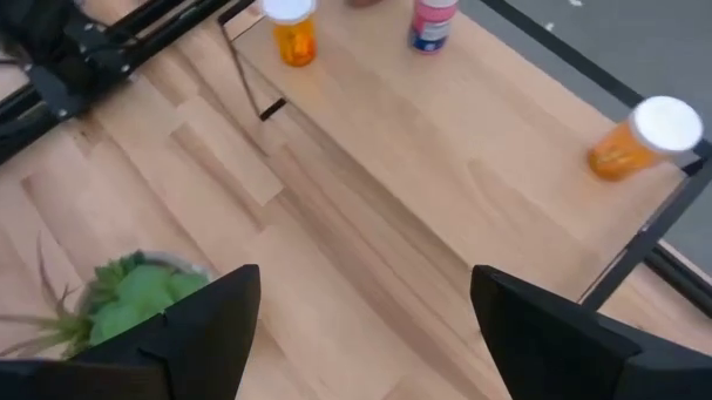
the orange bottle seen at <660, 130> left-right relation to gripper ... right
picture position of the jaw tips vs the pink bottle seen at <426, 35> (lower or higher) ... lower
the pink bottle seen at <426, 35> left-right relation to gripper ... right
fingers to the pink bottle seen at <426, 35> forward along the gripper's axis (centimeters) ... 29.9
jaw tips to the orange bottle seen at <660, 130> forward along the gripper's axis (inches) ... 7.2
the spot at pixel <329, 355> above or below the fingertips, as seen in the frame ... below
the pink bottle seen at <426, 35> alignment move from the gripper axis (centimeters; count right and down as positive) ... [7.6, -8.6]
